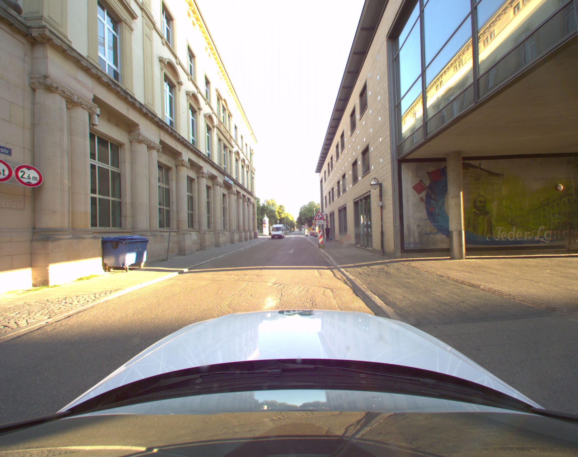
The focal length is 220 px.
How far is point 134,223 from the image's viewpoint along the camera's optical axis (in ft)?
32.6

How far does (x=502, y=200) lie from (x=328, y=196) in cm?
2004

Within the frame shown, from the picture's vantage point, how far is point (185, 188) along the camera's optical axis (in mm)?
13941

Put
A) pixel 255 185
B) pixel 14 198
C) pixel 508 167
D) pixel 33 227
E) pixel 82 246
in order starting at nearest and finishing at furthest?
pixel 14 198
pixel 33 227
pixel 82 246
pixel 508 167
pixel 255 185

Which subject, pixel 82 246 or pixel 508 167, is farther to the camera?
pixel 508 167

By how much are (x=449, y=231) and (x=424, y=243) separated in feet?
3.53

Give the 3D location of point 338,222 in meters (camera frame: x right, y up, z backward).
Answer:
(4.60, 0.45, -22.09)

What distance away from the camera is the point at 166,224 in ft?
43.8

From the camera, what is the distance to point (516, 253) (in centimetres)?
913

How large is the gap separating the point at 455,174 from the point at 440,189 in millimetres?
876

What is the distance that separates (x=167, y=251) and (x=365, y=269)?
10.7m

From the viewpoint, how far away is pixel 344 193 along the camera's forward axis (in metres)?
18.6

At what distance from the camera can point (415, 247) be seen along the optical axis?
363 inches

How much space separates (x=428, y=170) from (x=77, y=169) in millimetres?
13039

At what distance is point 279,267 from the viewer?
8.72 metres

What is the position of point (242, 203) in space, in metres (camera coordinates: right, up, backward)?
(-6.61, 3.07, -28.08)

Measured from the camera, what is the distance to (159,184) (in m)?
12.5

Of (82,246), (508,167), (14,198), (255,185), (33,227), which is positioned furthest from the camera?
(255,185)

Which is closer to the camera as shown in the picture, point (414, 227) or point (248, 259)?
point (414, 227)

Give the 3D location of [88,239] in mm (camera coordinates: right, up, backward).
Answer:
(-6864, -413, -7249)

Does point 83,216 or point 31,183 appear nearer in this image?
point 31,183

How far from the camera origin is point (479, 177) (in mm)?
9235

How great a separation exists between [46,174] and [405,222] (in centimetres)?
1245
